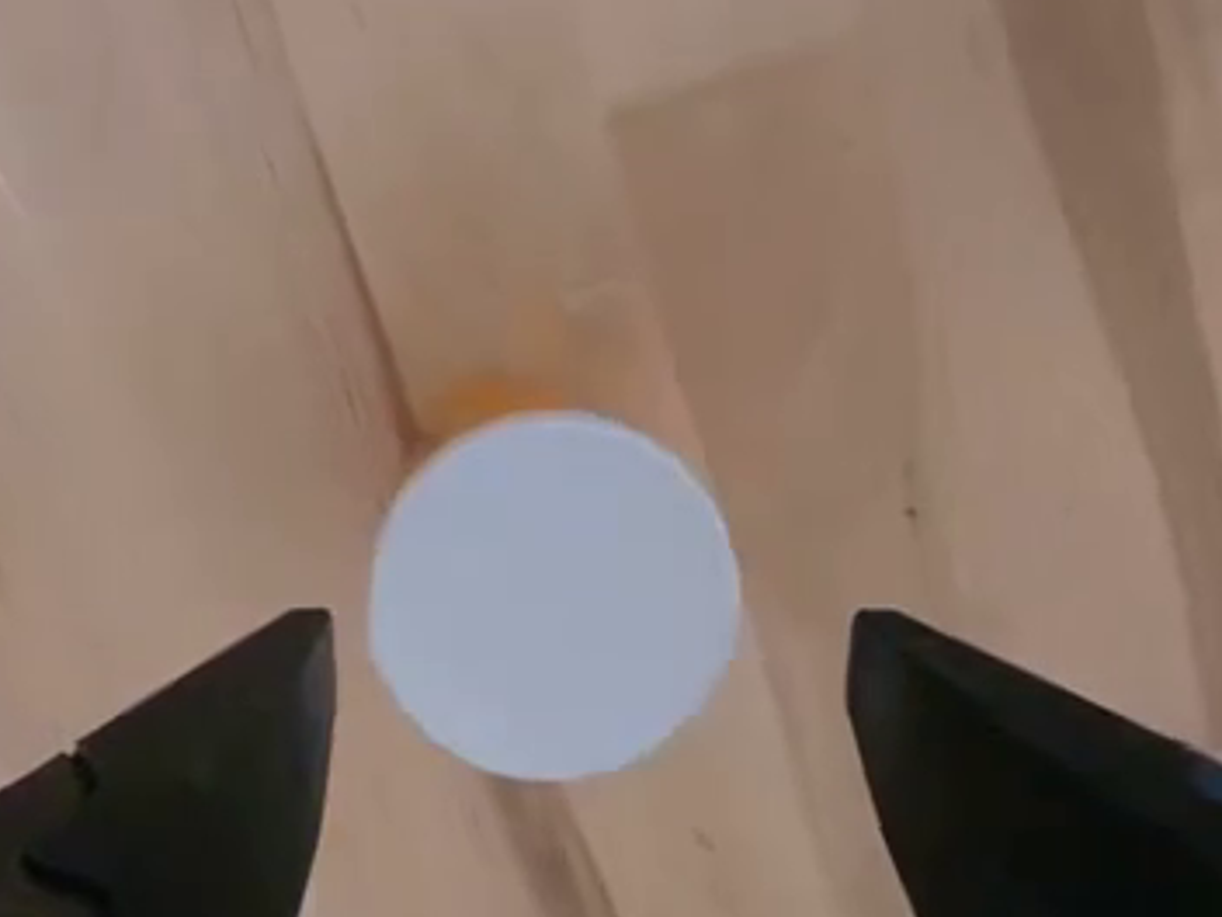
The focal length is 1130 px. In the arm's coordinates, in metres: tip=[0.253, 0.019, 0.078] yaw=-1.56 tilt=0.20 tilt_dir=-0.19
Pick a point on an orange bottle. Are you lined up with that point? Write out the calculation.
Orange bottle: at (553, 592)
Going straight down, the gripper lands at: (578, 575)
Error right in the picture: about -0.003 m
Error up in the picture: about -0.002 m
Picture right, in the arm's axes = (cos(yaw), sin(yaw)) = (cos(-1.56), sin(-1.56)) = (0.011, -1.000)
Picture up, in the arm's axes = (-sin(yaw), cos(yaw)) = (1.000, 0.011)
Move = error right * picture right + error up * picture up = -0.003 * (0.011, -1.000) + (-0.002) * (1.000, 0.011) = (-0.002, 0.003) m
Goal = tip + move = (0.253, 0.019) + (-0.002, 0.003) = (0.251, 0.022) m
Distance to move = sqrt((-0.002)^2 + 0.003^2) = 0.004 m
Lined up (within 0.02 m)? 0.004 < 0.02, so yes
